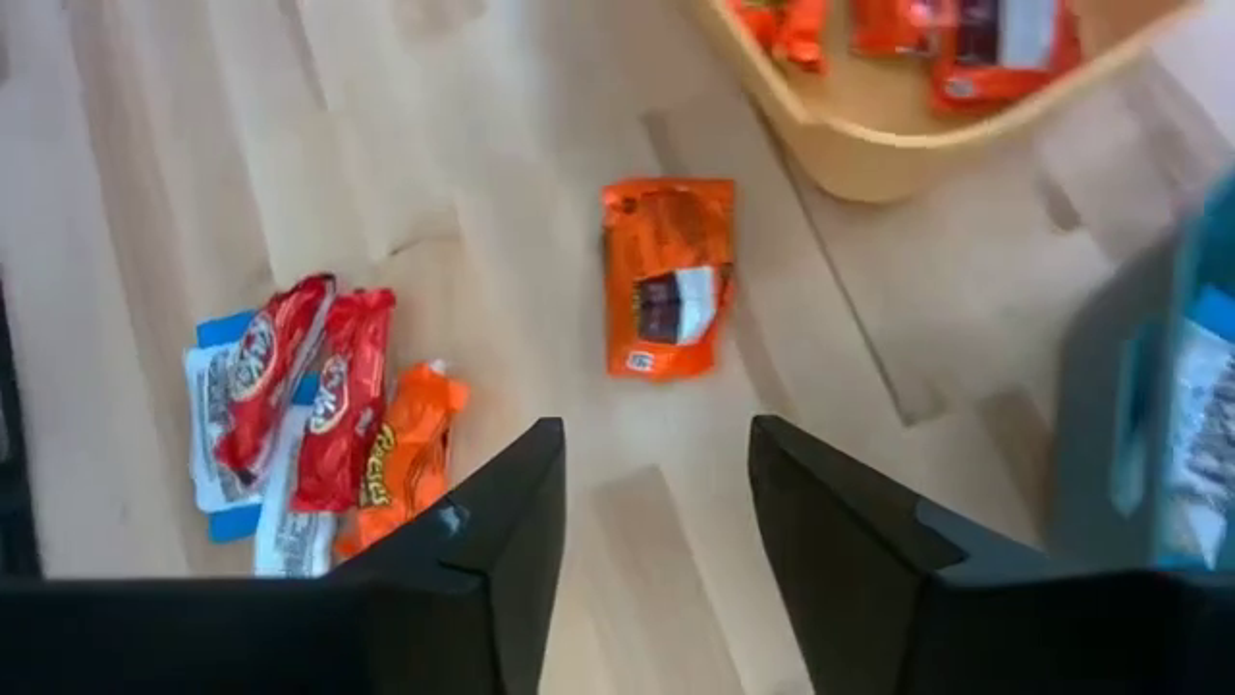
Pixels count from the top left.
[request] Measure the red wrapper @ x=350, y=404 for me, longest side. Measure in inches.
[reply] 3.4 inches
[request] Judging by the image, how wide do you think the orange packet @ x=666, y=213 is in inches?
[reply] 1.8 inches
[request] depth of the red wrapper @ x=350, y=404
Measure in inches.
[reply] 9.5 inches
